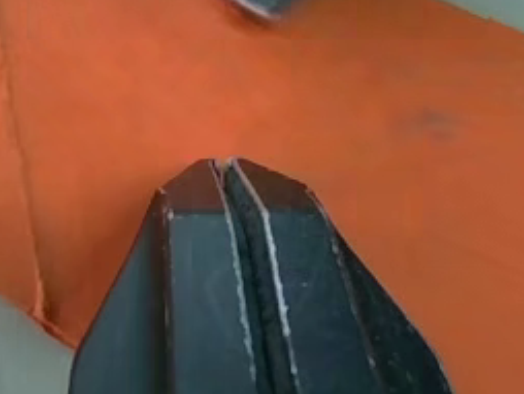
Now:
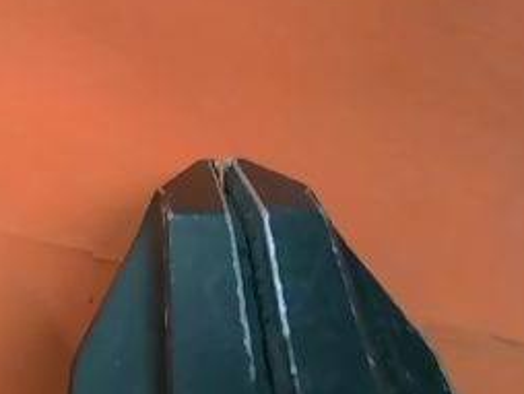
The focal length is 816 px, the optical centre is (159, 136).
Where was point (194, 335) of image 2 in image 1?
on the gripper
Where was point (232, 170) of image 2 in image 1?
on the gripper
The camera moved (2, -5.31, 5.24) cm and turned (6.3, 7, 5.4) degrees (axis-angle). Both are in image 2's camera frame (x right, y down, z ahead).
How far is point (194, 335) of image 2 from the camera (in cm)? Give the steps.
Match in image 1: it moves with the camera, so can't triangulate
Depth ≈ 6.2 cm
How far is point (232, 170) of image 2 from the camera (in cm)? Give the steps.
Match in image 1: it moves with the camera, so can't triangulate
Depth ≈ 8.3 cm
